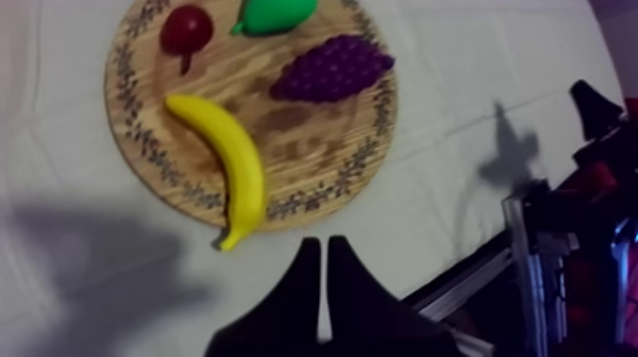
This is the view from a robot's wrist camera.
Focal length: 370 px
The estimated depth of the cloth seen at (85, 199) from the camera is 30.9 centimeters.
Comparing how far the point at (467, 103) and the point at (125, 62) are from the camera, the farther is the point at (467, 103).
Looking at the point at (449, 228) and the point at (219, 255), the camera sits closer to the point at (219, 255).
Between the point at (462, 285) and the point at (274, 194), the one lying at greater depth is the point at (462, 285).
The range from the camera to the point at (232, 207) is 34.2 centimeters.
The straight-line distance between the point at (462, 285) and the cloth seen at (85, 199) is 46.9 centimeters.
